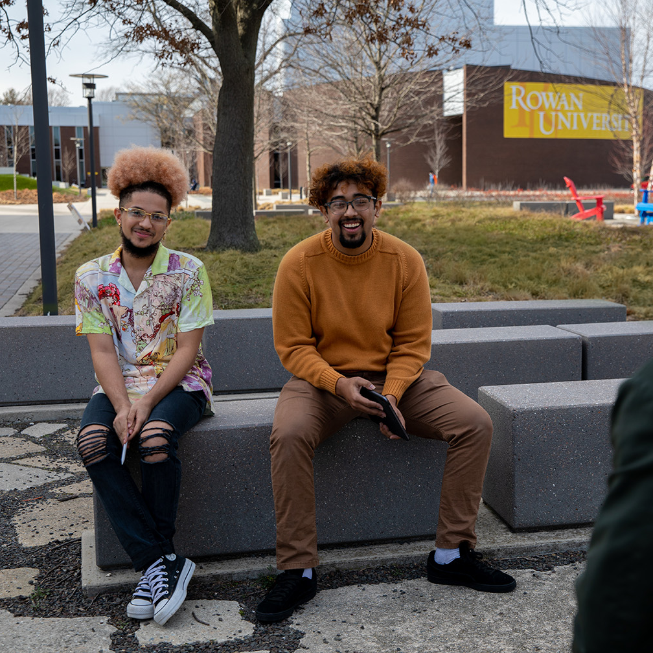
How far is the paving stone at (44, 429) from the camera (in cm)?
545.3
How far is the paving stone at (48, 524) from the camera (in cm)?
398.8
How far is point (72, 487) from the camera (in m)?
4.449
